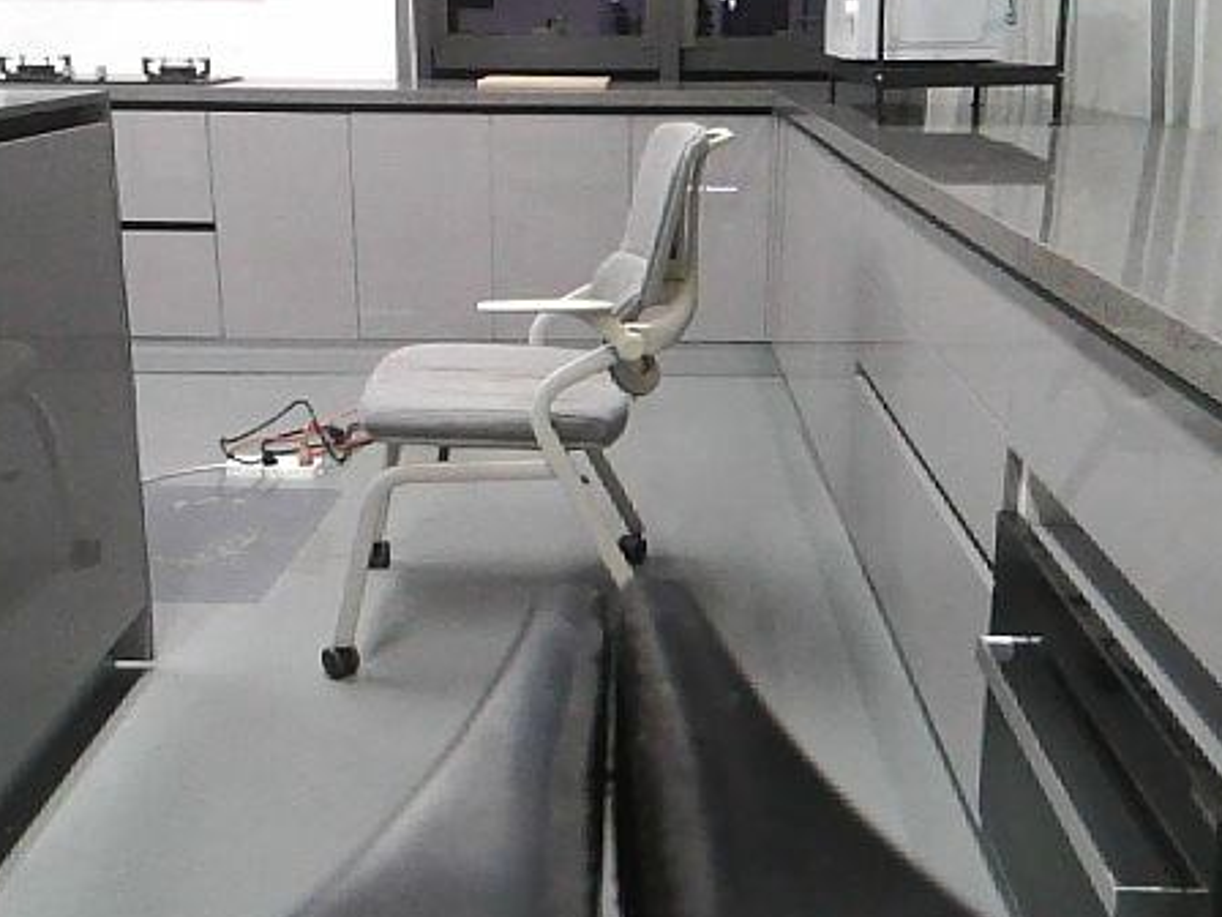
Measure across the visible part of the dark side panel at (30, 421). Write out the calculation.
Actual size ≈ 88.6 cm
Opposite edges: (3, 130), (63, 774)
Size in pixels = √((63 − 3)² + (774 − 130)²) = 647 px
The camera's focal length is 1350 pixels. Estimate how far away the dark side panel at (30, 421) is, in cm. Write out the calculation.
Depth = focal length × actual size ÷ size in pixels = 1350 × 88.6 ÷ 647 = 184.9 cm
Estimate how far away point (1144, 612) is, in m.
1.05
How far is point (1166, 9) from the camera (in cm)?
270.2
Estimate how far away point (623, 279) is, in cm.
221.4
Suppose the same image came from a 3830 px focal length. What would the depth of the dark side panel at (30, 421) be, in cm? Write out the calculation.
Depth = focal length × actual size ÷ size in pixels = 3830 × 88.6 ÷ 647 = 524.5 cm
